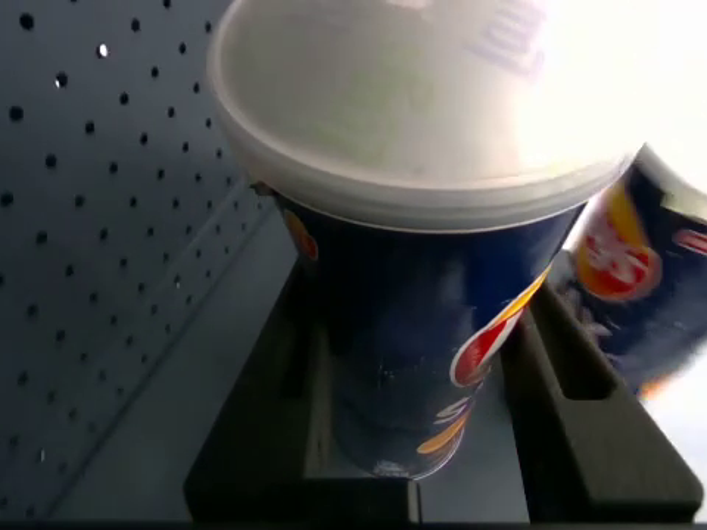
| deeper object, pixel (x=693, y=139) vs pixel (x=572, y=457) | pixel (x=693, y=139) |
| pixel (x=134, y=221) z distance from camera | 29 cm |
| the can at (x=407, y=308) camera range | 7 cm |
